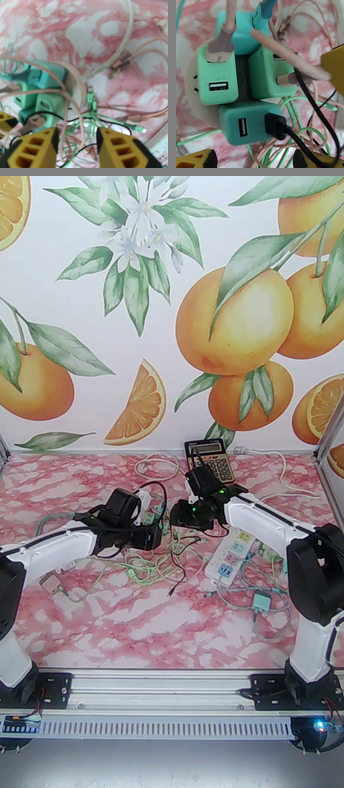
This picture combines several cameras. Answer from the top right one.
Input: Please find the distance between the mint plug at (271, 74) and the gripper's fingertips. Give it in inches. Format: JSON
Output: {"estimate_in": 2.3}
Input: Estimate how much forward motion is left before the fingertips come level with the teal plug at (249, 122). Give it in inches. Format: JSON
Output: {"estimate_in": 0.4}
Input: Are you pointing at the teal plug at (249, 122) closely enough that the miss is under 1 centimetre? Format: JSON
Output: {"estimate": false}
